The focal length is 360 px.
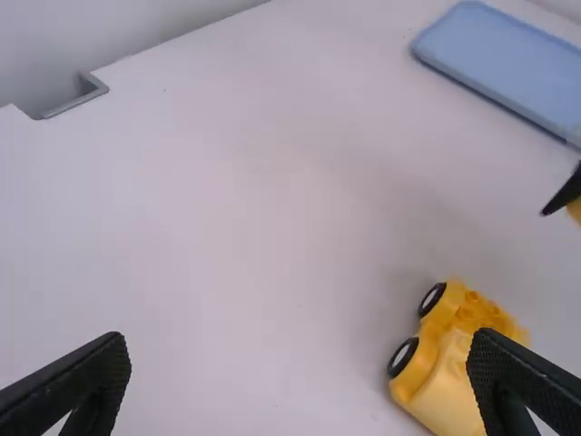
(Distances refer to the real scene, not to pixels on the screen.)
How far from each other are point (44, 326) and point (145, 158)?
13.5 centimetres

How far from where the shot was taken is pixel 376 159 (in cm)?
33.0

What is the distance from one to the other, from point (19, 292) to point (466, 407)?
0.825ft

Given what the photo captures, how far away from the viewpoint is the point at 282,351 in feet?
0.698

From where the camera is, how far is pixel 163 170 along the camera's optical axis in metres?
0.270

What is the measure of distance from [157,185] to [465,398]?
0.779ft

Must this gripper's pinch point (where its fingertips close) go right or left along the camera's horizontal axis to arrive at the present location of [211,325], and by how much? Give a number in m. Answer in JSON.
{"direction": "left", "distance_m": 0.052}

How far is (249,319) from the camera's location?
0.720 feet

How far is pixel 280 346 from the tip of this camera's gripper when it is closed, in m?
0.126

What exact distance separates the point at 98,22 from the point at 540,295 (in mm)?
449

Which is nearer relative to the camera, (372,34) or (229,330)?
(229,330)

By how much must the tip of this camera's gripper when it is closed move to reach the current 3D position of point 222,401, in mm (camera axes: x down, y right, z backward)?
(63, -41, -96)

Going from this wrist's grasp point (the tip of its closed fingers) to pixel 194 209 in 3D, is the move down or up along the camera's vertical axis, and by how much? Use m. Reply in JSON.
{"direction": "up", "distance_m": 0.043}

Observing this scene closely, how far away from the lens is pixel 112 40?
34.0 centimetres

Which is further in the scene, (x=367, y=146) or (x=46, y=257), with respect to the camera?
(x=367, y=146)

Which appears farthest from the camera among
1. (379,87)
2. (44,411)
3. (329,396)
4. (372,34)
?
(372,34)

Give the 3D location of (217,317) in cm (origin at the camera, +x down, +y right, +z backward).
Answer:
(5.8, -4.9, -21.5)

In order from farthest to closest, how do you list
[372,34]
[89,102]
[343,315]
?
[372,34], [89,102], [343,315]

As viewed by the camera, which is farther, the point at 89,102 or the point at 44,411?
the point at 89,102

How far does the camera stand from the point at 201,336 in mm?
207

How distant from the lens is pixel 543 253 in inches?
12.16

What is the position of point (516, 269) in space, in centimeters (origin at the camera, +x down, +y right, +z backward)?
(4.0, 18.2, -29.2)

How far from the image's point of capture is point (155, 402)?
7.21 inches

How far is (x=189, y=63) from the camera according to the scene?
1.162 ft

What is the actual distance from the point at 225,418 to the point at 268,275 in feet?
0.288

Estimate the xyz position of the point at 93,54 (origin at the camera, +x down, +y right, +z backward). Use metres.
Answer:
(-0.158, -0.194, -0.333)

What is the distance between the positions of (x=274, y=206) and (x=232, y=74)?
0.550ft
